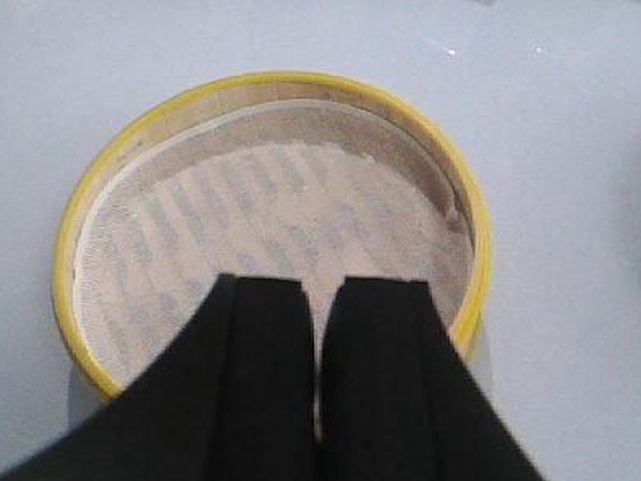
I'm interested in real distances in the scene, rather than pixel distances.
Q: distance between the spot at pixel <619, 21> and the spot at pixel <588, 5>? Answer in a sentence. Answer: The spot at pixel <619, 21> and the spot at pixel <588, 5> sit about 2.5 cm from each other.
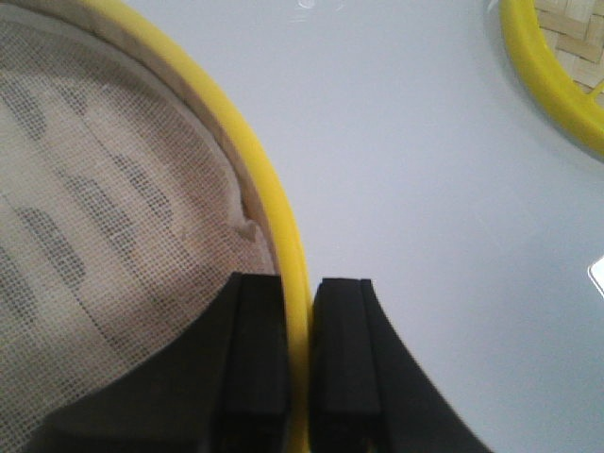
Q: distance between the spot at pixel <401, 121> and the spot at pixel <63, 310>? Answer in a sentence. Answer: The spot at pixel <401, 121> and the spot at pixel <63, 310> sit about 21.8 cm from each other.
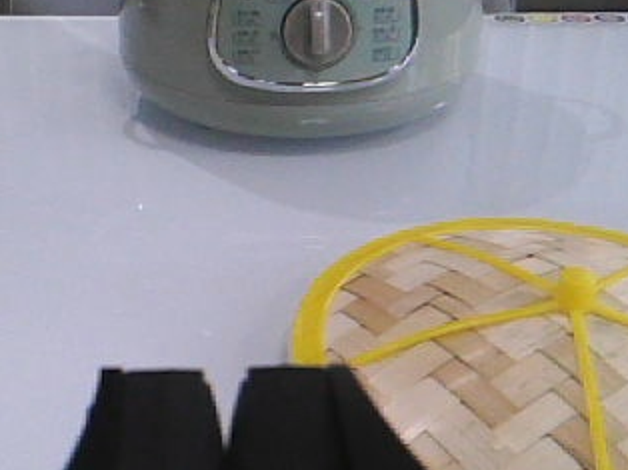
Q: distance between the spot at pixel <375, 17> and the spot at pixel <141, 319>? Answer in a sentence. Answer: The spot at pixel <375, 17> and the spot at pixel <141, 319> sit about 22.7 cm from each other.
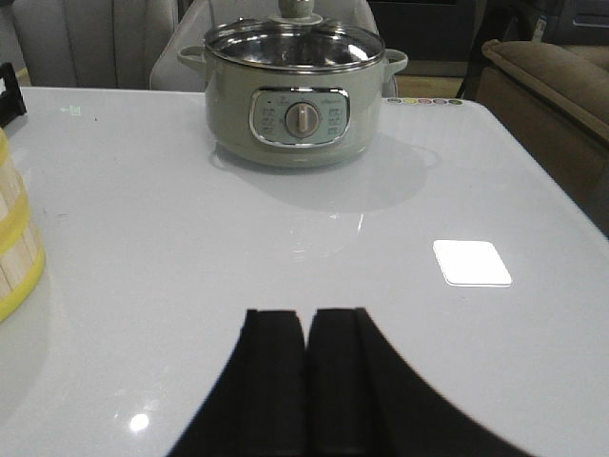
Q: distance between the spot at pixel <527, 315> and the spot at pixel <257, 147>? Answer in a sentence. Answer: The spot at pixel <527, 315> and the spot at pixel <257, 147> sit about 35.2 cm from each other.
